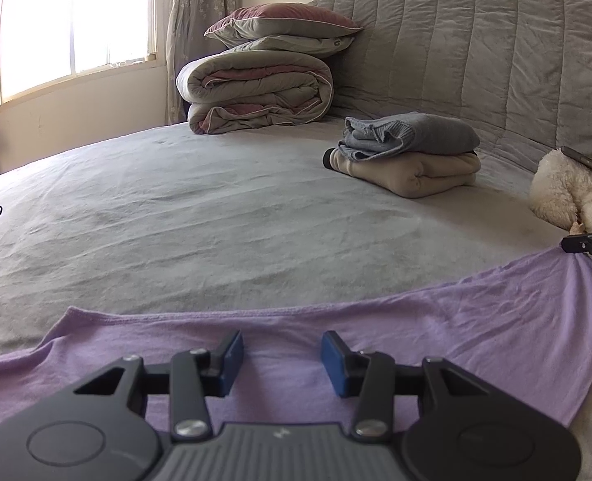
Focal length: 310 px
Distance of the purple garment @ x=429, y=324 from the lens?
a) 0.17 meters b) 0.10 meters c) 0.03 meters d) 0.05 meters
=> a
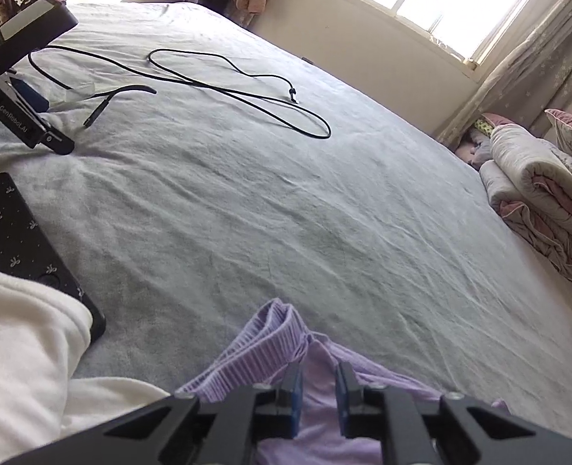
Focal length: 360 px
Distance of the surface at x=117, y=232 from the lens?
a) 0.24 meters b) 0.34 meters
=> a
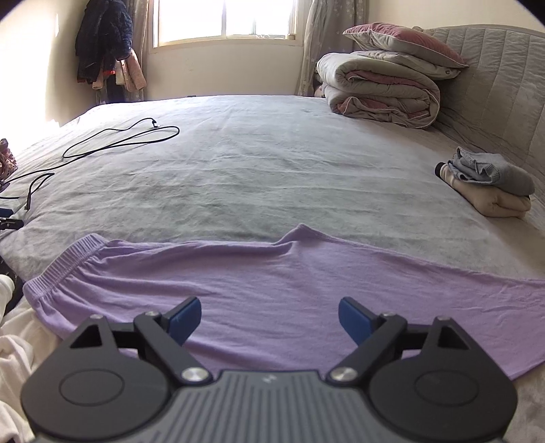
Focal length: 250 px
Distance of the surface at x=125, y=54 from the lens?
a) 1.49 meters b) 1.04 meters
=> a
